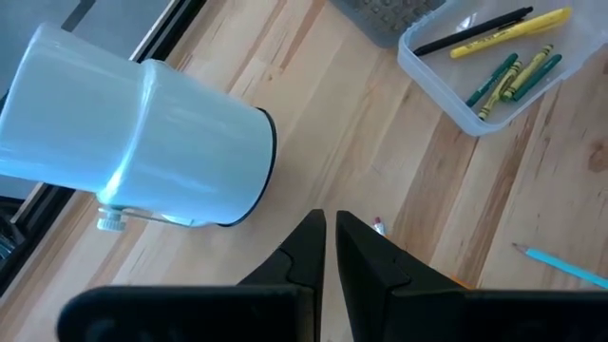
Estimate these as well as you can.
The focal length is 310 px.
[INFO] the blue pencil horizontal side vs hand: Right.
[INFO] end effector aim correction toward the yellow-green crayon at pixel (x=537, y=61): Right: 0.236 metres, up: 0.059 metres.
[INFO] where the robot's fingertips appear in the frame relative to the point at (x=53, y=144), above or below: Below.
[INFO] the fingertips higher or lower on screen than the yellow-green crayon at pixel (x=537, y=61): Lower.
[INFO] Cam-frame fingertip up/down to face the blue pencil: Down.
